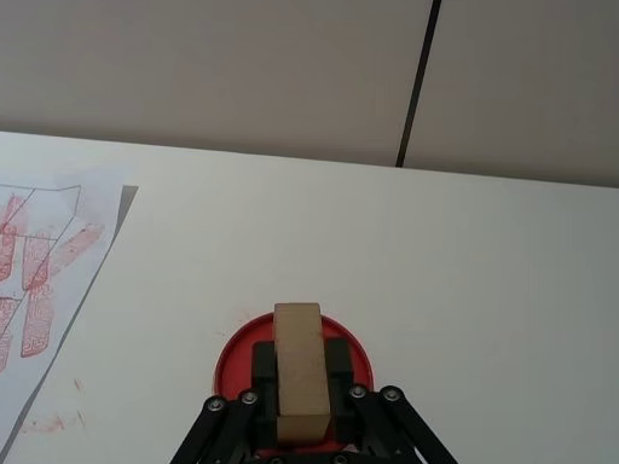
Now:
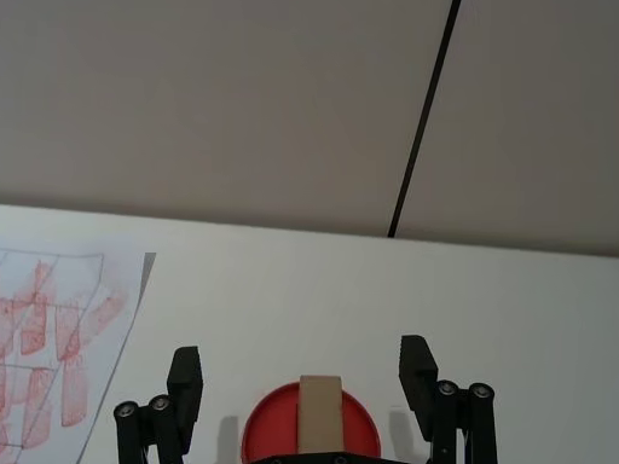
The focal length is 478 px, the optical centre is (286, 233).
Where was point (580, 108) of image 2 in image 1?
out of view
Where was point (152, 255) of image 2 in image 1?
[133, 188]
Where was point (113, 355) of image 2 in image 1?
[82, 286]
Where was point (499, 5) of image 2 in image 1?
out of view
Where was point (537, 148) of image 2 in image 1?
[564, 52]
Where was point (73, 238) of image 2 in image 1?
[50, 171]
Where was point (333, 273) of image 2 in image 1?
[330, 205]
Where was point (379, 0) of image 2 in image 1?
out of view
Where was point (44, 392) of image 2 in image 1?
[4, 322]
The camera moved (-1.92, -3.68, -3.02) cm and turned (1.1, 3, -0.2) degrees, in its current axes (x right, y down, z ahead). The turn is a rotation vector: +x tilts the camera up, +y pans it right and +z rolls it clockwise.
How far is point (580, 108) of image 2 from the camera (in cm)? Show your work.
Match in image 1: out of view, so can't triangulate
Estimated depth ≈ 25.8 cm
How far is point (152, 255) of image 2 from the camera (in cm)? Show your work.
Match in image 1: (133, 188)
Lens distortion: small
Corrected for the turn = (133, 188) rotated by (-1.1, -3, 0.2) degrees = (105, 196)
Disparity in y = 196 - 255 = -59 px
Pixels from centre = 196 - 233 = -37 px
Depth = (focal length · move down - pixels from centre · move ahead) / disparity = (478 · (-3.68) - (-37) · (-3.02)) / (-59) = (-1759.04 - 111.74) / (-59) = -1870.78 / (-59) = 31.7 cm
